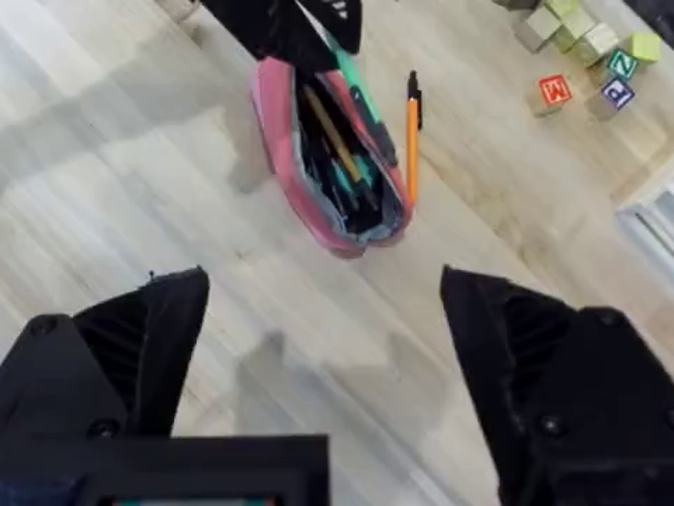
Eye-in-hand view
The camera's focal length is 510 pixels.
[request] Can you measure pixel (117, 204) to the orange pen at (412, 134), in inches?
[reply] about 12.2 in
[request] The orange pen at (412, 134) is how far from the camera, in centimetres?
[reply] about 54.3 cm
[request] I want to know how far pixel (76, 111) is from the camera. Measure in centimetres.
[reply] about 51.7 cm
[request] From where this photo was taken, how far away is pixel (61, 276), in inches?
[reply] about 19.4 in
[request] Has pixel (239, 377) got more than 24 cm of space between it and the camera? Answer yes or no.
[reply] yes
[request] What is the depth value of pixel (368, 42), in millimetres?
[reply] about 561 mm
